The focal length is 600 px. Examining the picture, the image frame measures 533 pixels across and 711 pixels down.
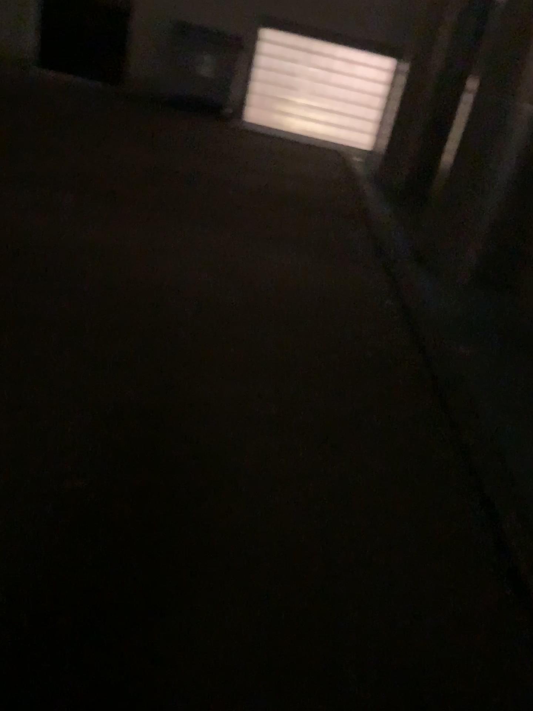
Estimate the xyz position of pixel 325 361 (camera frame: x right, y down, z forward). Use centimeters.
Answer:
(31, 7, 316)

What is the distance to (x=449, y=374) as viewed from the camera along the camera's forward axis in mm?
3217

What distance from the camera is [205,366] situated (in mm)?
2891

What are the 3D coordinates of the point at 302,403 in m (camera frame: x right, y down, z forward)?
(0.17, 0.25, 2.75)

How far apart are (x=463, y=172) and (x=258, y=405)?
2.92 meters

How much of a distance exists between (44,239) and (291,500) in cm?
274

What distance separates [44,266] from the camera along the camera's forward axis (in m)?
3.60

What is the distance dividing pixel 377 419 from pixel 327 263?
2.09 m

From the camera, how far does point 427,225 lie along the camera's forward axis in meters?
4.92

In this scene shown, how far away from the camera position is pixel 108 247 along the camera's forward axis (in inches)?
160

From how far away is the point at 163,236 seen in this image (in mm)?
4473

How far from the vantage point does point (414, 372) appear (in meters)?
3.19

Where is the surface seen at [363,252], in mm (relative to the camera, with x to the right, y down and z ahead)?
(819, -793, 4977)

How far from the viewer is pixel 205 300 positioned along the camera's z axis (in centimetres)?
360

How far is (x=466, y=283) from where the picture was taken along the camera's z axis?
15.1 ft
